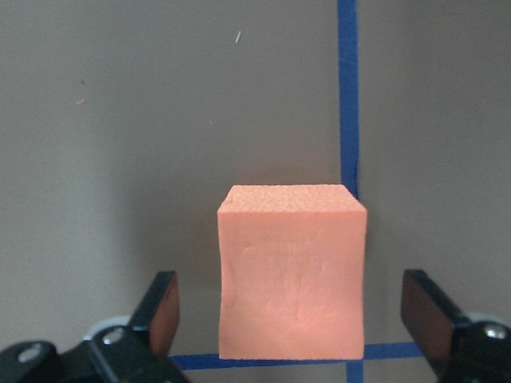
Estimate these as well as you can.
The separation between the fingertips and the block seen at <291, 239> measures 2.4 centimeters.
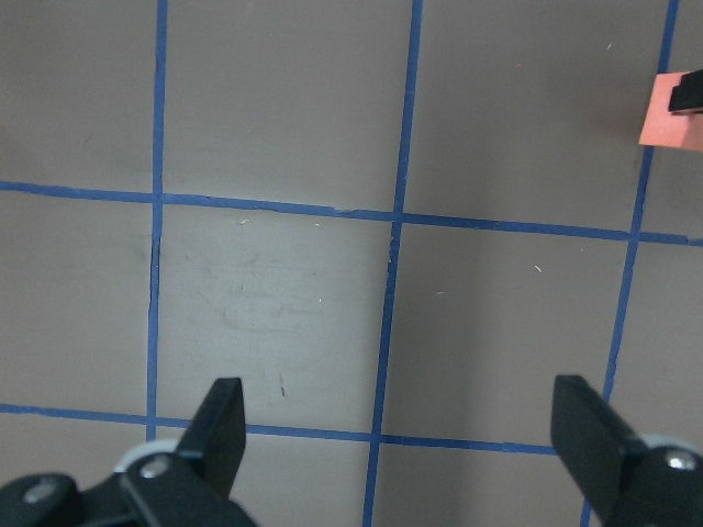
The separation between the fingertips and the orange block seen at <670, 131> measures 38.9 centimeters.
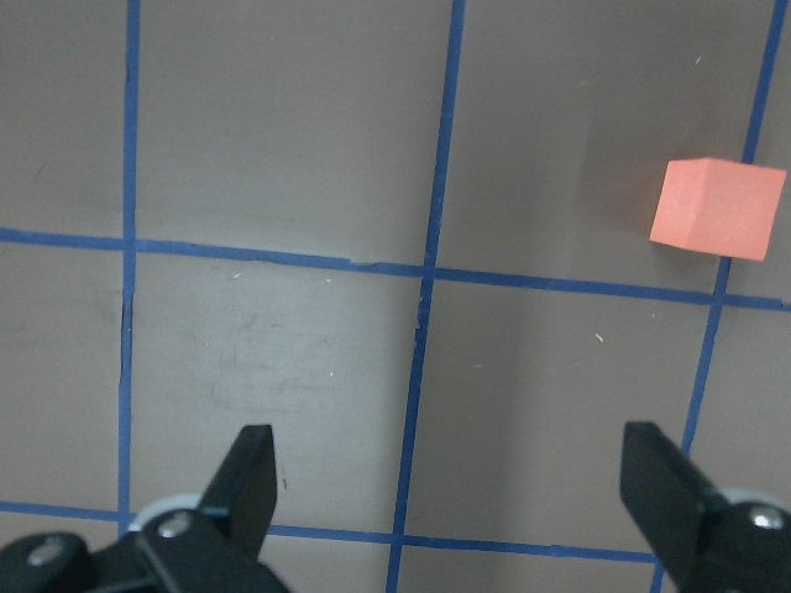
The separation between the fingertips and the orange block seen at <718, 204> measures 33.4 centimeters.
